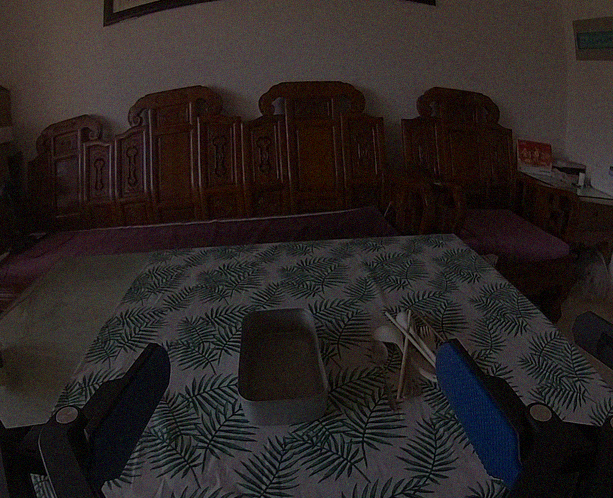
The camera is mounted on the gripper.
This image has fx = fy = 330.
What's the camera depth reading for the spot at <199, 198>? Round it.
156 cm.
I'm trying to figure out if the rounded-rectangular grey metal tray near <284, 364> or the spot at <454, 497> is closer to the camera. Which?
The spot at <454, 497>.
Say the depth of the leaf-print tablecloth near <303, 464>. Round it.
35 cm.
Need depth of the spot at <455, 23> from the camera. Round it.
137 cm.
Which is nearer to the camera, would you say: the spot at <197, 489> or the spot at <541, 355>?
The spot at <197, 489>.
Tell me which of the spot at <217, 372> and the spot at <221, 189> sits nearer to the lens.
The spot at <217, 372>.
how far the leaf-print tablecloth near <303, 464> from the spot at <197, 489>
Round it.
14 cm.
